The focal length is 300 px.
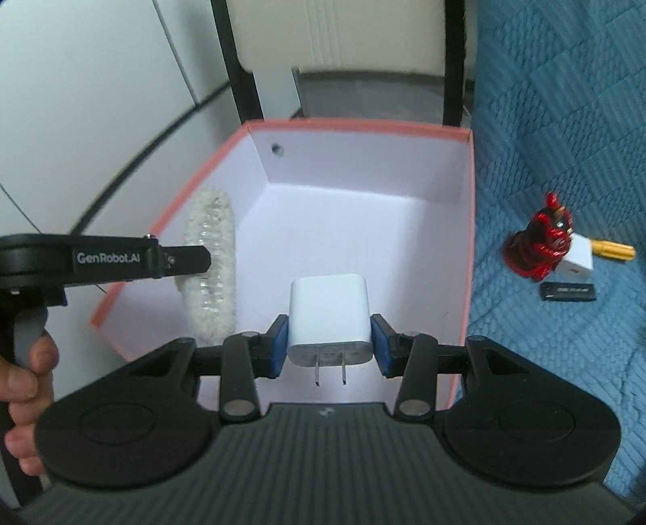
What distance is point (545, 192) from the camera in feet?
1.002

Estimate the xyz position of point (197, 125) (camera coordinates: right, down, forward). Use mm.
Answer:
(-254, -244, 510)

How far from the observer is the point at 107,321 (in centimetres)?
23.6

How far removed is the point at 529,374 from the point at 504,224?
0.351 meters

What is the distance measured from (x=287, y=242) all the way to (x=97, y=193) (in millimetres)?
317

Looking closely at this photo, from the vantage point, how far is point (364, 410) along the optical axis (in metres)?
0.056

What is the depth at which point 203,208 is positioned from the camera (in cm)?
21.1

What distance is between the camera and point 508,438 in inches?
1.63

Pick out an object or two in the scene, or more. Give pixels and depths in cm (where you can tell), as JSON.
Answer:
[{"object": "black flat stick", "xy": [569, 290], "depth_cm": 27.2}, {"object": "red figurine", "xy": [539, 246], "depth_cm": 27.4}, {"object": "yellow stick", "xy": [614, 250]}, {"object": "small white box", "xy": [578, 264], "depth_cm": 27.3}, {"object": "white plug adapter", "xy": [329, 319], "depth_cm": 12.6}, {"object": "blue quilted cover", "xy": [564, 121], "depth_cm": 23.6}]

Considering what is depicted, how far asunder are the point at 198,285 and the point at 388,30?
1.091 feet

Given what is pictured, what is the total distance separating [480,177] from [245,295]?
32.5 centimetres

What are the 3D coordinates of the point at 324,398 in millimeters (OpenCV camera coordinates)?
(-3, 142, 264)

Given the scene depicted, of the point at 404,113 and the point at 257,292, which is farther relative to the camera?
the point at 404,113

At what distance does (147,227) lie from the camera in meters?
0.466

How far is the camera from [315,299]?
13.4cm

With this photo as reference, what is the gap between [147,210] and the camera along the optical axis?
460mm

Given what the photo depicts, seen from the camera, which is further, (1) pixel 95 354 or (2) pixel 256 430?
(1) pixel 95 354

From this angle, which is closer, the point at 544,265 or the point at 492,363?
the point at 492,363
